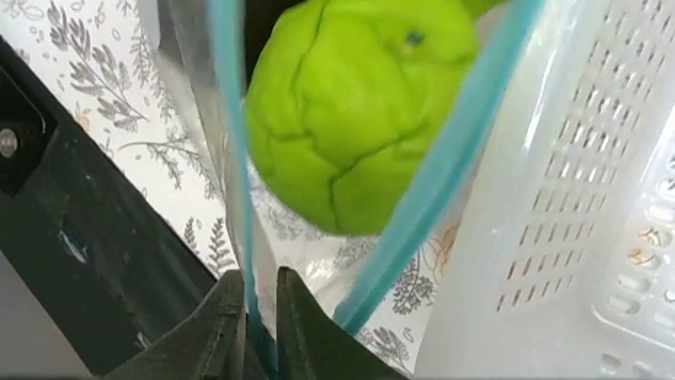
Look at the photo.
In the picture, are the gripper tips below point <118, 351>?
No.

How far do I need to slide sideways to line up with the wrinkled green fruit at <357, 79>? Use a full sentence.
For the fingers to line up with the wrinkled green fruit at <357, 79>, the hand should shift 2.6 centimeters to the right.

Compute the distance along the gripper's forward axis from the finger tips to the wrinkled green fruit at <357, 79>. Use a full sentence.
The approach depth from the fingertips to the wrinkled green fruit at <357, 79> is about 4.4 centimeters.

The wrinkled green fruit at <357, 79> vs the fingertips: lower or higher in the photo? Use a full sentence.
The wrinkled green fruit at <357, 79> is higher in the photo.

